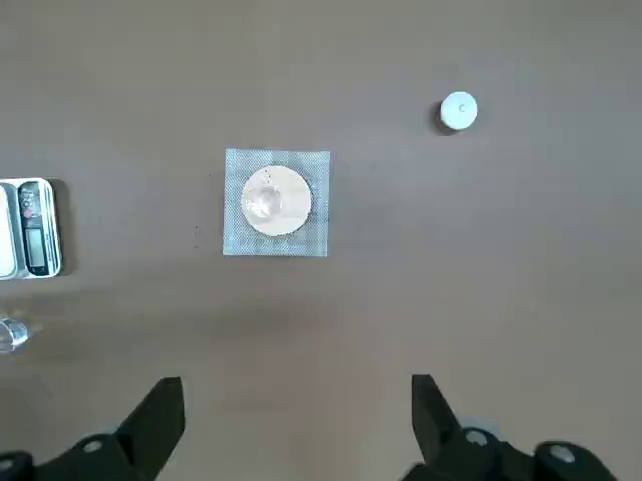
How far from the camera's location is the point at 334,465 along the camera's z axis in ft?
2.056

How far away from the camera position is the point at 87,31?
0.571 metres

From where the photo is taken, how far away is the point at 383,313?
604 mm

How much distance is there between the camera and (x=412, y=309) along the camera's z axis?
1.979ft

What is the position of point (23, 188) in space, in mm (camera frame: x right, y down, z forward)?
(-441, -79, 568)

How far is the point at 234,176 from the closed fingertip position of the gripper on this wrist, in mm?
348

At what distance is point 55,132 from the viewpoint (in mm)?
584

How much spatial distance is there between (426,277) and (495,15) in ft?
1.305

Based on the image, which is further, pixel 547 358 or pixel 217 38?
pixel 547 358

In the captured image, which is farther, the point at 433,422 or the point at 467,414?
the point at 467,414

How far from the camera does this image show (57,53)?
1.882ft

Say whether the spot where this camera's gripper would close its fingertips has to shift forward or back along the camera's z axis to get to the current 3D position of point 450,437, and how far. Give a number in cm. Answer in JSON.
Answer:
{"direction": "back", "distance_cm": 5.3}

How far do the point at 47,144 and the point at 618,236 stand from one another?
34.71 inches

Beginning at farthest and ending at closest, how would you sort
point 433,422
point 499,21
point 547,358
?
1. point 547,358
2. point 499,21
3. point 433,422

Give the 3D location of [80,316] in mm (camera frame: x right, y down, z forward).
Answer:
(-382, 117, 609)

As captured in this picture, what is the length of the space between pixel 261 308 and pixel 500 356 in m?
0.383

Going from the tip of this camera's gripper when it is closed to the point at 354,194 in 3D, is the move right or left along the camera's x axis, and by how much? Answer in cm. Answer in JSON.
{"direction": "right", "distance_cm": 5.7}

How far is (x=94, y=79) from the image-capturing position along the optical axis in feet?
1.892

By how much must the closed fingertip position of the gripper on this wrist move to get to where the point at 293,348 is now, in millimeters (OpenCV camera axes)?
(-37, 112, 455)

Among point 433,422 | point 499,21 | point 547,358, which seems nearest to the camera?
point 433,422

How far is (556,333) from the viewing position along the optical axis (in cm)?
60.4

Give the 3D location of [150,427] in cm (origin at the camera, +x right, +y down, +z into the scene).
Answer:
(-5.0, 5.4, 11.3)

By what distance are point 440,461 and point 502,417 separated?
632mm

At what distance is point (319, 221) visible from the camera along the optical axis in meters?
0.469

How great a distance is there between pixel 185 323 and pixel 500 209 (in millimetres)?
517

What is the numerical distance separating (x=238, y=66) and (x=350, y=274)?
0.353 m
